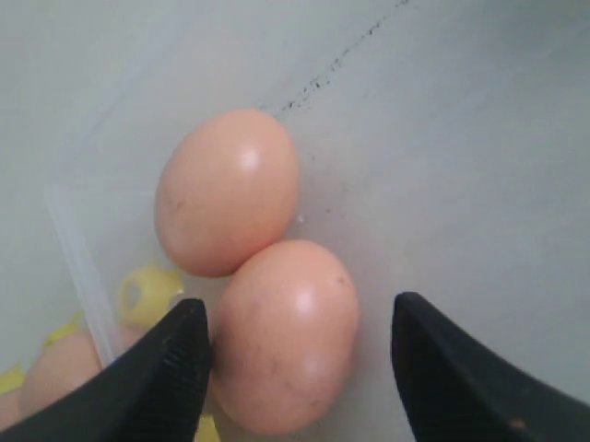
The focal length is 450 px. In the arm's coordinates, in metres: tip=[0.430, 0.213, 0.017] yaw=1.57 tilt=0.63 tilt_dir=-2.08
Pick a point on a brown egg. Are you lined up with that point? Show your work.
Brown egg: at (226, 195)
Going straight down, the gripper lands at: (299, 331)
Gap right in the image ≈ -0.022 m
Gap up in the image ≈ 0.035 m
Image right, in the arm's axes = (cos(yaw), sin(yaw)) = (cos(1.57), sin(1.57)) = (0.001, 1.000)
Image up, in the arm's axes = (-sin(yaw), cos(yaw)) = (-1.000, 0.001)
Move = gap right * image right + gap up * image up = -0.022 * (0.001, 1.000) + 0.035 * (-1.000, 0.001) = (-0.035, -0.022) m
Target = tip + move = (0.430, 0.213) + (-0.035, -0.022) = (0.395, 0.191) m
Distance to move = sqrt((-0.035)^2 + (-0.022)^2) = 0.041 m
Lined up (within 0.02 m)? 0.041 >= 0.02, so no
